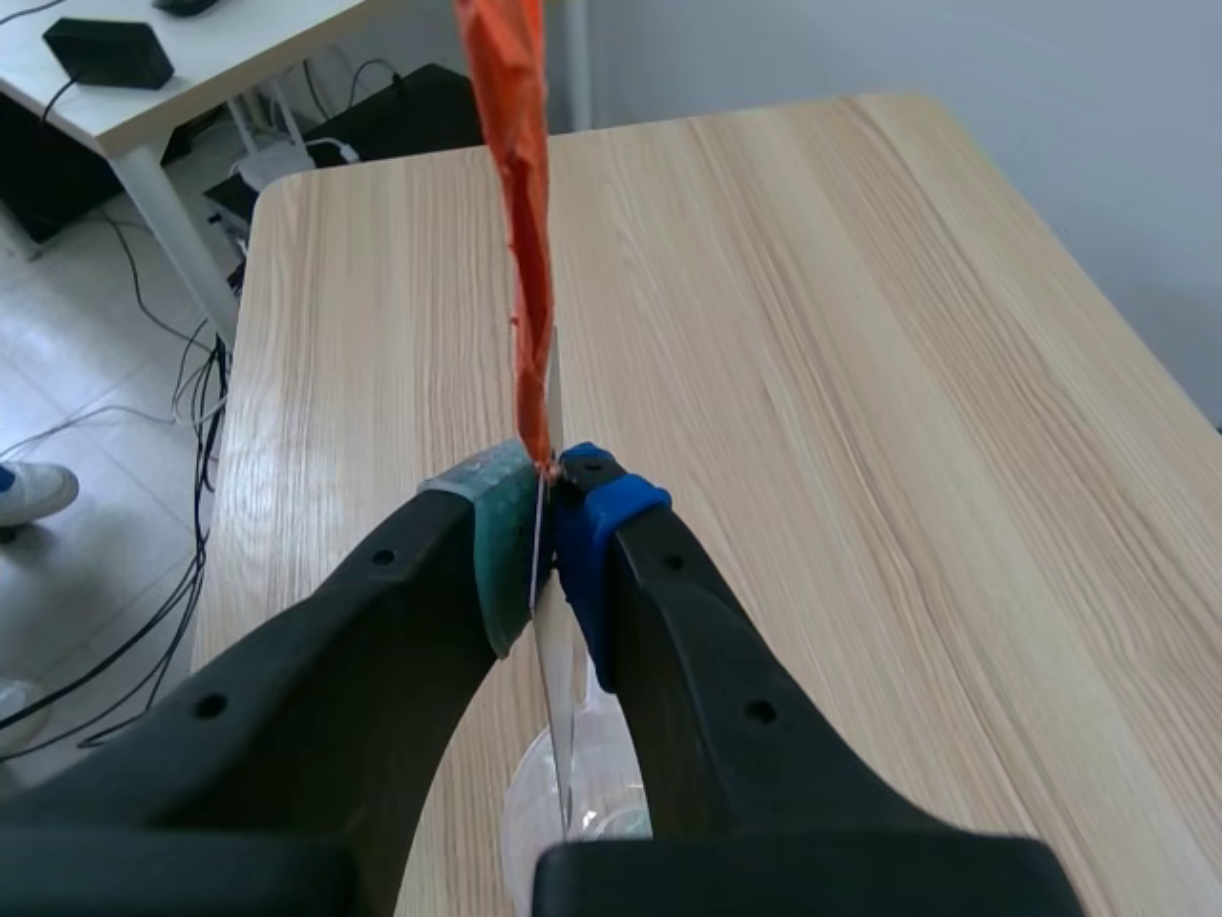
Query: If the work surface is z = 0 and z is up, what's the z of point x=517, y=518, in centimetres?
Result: 27.6 cm
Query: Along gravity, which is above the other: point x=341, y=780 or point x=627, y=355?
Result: Point x=341, y=780
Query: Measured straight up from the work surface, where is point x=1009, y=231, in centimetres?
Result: 0.0 cm
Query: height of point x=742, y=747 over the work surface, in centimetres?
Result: 30.6 cm
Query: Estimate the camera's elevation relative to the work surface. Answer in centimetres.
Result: 37.2 cm
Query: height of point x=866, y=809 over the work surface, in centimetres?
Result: 30.8 cm
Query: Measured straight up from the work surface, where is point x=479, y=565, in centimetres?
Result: 28.0 cm
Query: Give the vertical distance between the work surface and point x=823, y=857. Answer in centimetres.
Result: 32.0 cm
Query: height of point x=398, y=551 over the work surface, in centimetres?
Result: 29.3 cm
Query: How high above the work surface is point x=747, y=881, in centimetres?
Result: 32.1 cm
